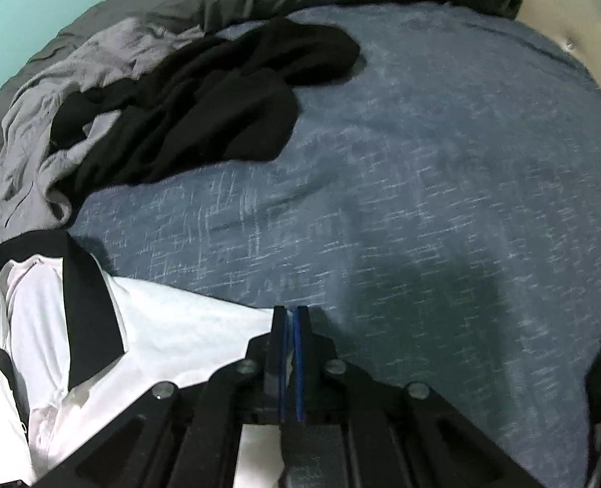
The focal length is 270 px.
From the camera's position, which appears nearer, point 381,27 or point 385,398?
point 385,398

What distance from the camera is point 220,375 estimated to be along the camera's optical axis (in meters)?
0.075

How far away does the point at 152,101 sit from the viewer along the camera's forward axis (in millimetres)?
194

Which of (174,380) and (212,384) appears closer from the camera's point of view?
(212,384)

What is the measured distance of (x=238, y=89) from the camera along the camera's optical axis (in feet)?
0.613

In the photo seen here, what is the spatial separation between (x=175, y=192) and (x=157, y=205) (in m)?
0.017

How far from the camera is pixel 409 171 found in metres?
0.160

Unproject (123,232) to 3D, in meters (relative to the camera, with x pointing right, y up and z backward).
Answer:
(-0.137, 0.009, -0.175)

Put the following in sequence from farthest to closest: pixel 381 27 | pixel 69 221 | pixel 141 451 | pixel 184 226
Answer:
1. pixel 381 27
2. pixel 69 221
3. pixel 184 226
4. pixel 141 451

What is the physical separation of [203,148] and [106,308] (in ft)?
0.432

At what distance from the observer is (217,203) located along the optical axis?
172 mm

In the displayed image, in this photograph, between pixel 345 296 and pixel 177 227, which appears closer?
pixel 345 296

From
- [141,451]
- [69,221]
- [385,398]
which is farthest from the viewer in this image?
[69,221]

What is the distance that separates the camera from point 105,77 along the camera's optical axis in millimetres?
310

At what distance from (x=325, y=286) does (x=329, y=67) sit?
0.205m

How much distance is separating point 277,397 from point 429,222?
0.409 ft

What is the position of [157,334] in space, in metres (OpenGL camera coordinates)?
(-0.081, -0.052, -0.130)

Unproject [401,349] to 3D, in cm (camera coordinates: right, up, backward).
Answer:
(5.0, -5.1, -11.6)

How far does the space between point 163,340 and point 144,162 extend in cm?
14.2

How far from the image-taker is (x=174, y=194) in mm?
183

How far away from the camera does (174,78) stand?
0.199 meters

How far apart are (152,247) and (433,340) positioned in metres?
0.181

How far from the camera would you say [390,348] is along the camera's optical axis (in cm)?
11.8
